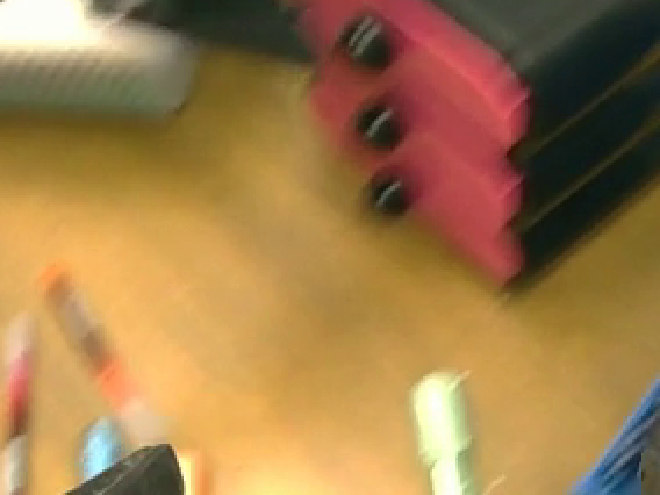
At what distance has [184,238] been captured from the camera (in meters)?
0.596

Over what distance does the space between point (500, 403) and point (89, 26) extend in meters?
0.324

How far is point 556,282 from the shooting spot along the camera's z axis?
21.30 inches

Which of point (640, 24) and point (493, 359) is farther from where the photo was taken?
point (493, 359)

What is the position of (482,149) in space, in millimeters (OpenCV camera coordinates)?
(75, -47, 448)

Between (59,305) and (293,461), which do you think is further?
(59,305)

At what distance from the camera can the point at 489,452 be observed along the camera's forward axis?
485 mm

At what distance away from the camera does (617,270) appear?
540 millimetres

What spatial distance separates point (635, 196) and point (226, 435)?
293 mm

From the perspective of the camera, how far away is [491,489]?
0.472 meters

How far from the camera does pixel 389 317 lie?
54.2 cm

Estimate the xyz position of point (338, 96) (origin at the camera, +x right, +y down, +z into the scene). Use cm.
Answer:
(0.6, -8.8, 55.3)

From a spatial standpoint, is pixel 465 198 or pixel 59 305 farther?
pixel 59 305

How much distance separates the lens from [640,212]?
0.563m

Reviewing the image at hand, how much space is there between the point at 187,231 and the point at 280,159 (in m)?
0.079

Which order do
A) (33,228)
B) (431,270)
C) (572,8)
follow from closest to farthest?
(572,8)
(431,270)
(33,228)

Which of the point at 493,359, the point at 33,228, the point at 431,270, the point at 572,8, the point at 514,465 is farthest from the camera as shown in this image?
the point at 33,228

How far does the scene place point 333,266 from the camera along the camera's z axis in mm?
569

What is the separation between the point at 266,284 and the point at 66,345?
123 millimetres

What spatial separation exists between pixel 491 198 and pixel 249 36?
0.149 meters

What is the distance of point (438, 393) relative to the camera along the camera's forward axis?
49.6cm

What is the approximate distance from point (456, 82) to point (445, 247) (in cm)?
15.7

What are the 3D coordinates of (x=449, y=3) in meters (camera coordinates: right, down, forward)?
(0.055, -0.109, 0.419)
